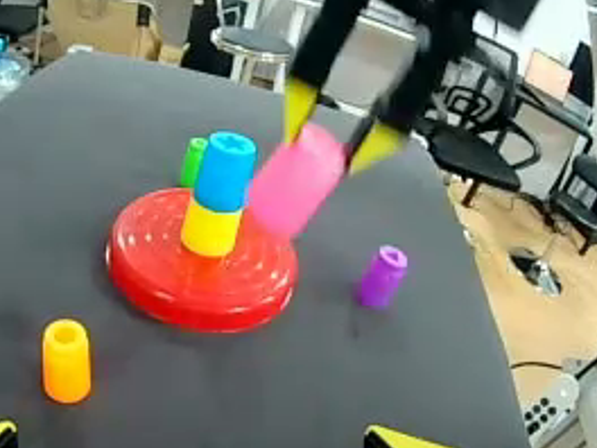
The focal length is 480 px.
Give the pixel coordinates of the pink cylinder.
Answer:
[301, 179]

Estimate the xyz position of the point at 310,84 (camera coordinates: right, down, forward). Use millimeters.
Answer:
(8, -75, 250)

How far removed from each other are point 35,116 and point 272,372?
493 mm

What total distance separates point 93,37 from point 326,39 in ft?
7.51

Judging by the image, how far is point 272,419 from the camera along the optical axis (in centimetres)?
31.8

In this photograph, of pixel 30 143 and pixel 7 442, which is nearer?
pixel 7 442

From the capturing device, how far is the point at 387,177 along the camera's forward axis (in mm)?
727

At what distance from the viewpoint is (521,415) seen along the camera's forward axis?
0.39 m

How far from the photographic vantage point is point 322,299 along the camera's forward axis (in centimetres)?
44.3

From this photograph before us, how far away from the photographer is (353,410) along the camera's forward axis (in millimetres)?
345

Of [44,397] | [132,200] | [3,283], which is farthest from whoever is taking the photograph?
[132,200]

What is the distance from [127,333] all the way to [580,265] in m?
3.11

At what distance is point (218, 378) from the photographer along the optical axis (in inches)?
13.09

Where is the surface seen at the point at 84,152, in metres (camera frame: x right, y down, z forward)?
(-0.257, -0.091, 0.535)

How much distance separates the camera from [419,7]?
0.20m

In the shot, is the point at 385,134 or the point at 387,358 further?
the point at 387,358

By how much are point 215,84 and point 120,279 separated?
1.880ft

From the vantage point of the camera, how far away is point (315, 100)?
255 mm
